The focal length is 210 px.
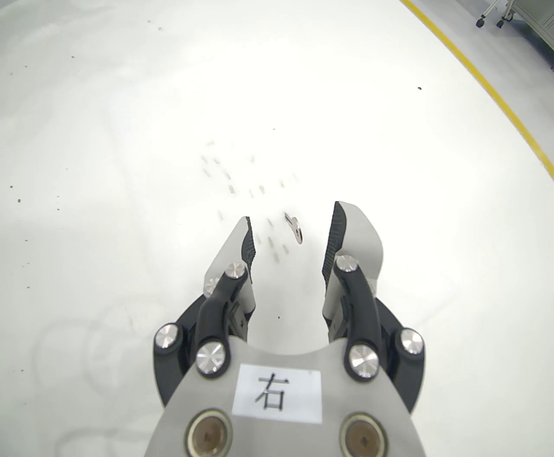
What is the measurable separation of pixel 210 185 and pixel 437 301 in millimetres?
533

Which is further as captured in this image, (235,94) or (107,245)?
(235,94)

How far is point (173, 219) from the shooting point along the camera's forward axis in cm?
42.6

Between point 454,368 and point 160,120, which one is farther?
point 160,120

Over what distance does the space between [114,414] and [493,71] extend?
273.0 cm

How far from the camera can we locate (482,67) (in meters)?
1.461

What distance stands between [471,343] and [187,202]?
0.656m

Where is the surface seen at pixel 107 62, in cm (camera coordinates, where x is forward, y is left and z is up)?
(55.1, 51.0, 44.6)

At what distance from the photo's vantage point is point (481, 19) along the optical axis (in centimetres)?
163.7

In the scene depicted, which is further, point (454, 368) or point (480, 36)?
point (480, 36)

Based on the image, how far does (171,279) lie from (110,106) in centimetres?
48.4

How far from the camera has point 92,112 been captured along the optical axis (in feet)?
1.620

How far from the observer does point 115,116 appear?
0.493m

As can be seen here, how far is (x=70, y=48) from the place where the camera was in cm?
56.4

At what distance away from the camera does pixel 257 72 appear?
1.875 feet

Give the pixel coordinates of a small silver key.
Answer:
(296,229)

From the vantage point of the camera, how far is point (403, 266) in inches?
16.60

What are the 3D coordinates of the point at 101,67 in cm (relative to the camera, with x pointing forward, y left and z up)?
(54.5, 52.0, 42.6)

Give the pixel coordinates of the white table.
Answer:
(130, 129)
